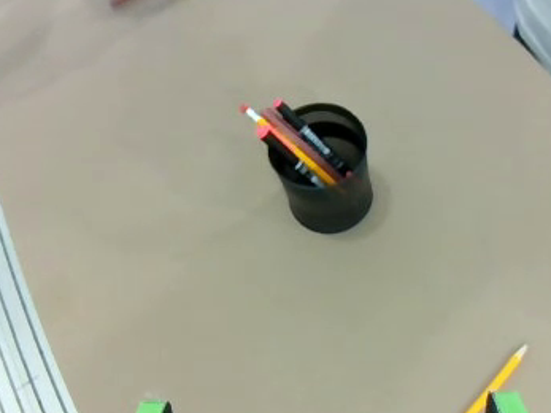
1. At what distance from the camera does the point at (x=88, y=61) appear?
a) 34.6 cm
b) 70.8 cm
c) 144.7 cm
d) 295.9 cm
b
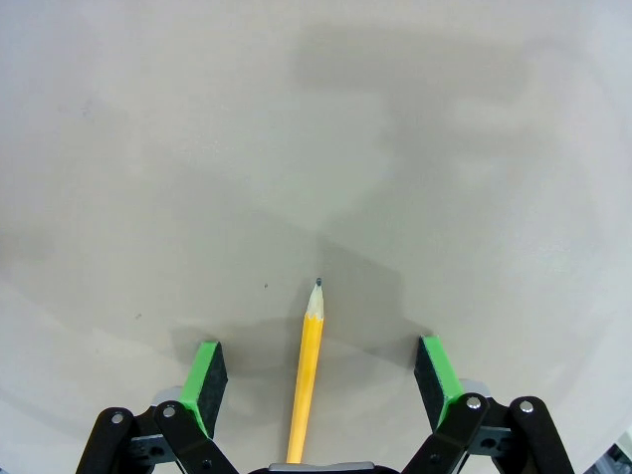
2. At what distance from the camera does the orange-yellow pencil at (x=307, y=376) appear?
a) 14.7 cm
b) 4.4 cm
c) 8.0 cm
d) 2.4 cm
a
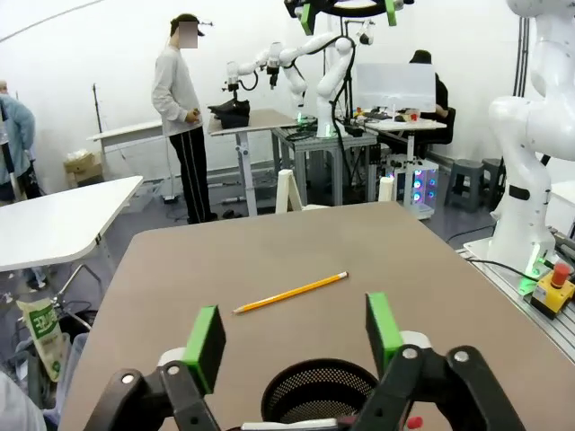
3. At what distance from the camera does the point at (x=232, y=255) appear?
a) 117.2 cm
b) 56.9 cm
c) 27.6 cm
b
